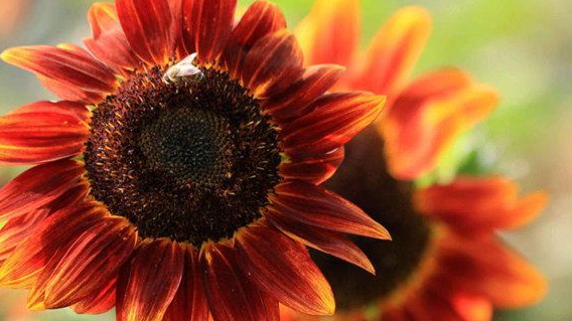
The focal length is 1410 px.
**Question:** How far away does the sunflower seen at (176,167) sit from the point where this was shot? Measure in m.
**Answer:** 0.435 metres

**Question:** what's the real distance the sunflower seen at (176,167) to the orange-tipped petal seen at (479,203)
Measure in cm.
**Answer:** 18.4 centimetres

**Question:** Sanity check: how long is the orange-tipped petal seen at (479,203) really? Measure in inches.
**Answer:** 2.1 inches

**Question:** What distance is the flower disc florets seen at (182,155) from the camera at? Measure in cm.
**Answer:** 43.4 centimetres

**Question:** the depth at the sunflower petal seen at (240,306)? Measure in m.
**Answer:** 0.414 metres

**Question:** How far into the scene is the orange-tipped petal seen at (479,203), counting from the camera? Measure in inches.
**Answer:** 22.5 inches

